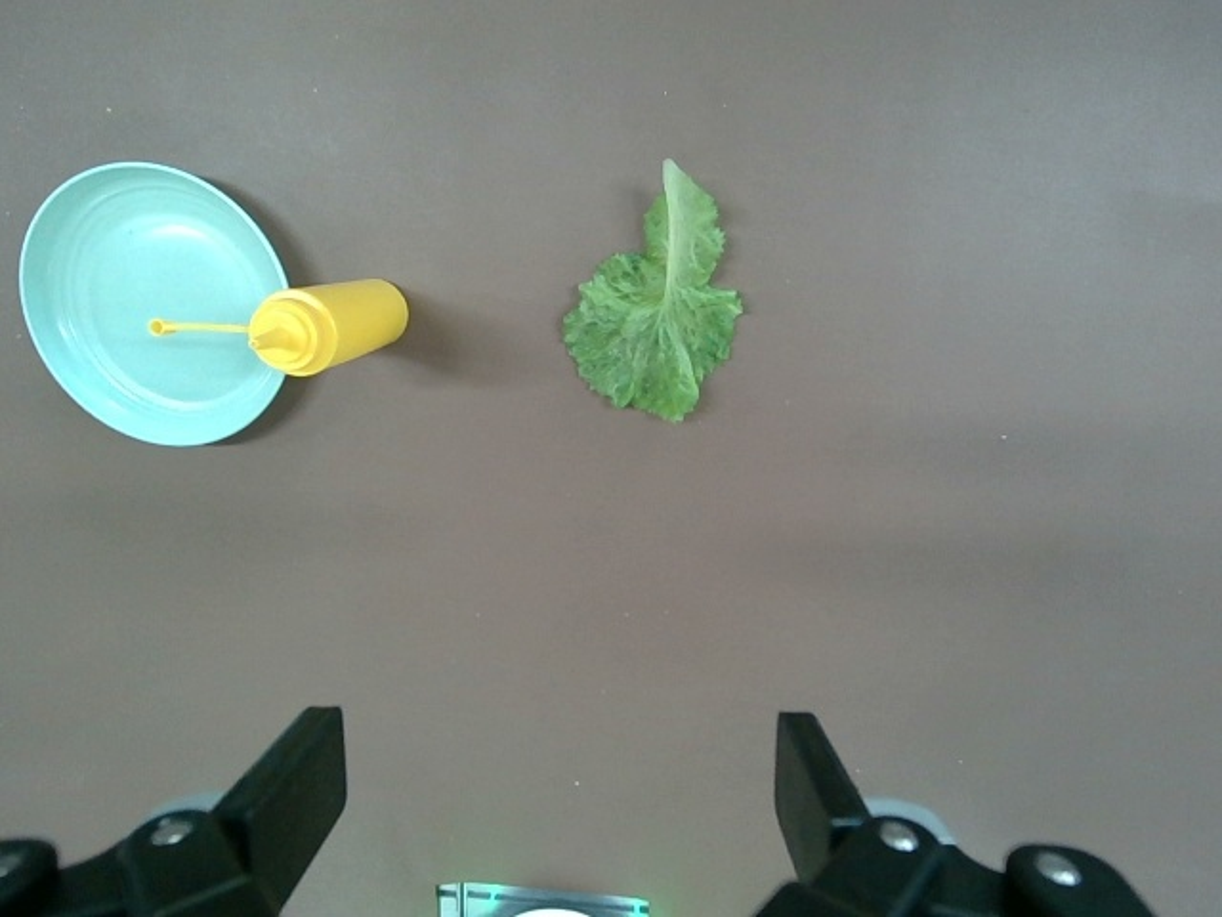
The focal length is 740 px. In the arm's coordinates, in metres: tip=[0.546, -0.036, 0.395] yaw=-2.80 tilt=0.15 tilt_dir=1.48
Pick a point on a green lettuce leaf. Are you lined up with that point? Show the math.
Green lettuce leaf: at (652, 329)
Spot straight below the gripper: (627, 409)
Offset right in the image ≈ 0.018 m
Offset up in the image ≈ 0.059 m
Image right, in the arm's axes = (cos(yaw), sin(yaw)) = (cos(-2.80), sin(-2.80)) = (-0.942, -0.335)
Image up, in the arm's axes = (-sin(yaw), cos(yaw)) = (0.335, -0.942)
Move = offset right × image right + offset up × image up = 0.018 × (-0.942, -0.335) + 0.059 × (0.335, -0.942) = (0.003, -0.062) m
New position = tip + move = (0.546, -0.036) + (0.003, -0.062) = (0.549, -0.098) m
Length of the move = √(0.003² + (-0.062)²) = 0.062 m
Lined up (within 0.02 m)? 0.062 ≥ 0.02, so no
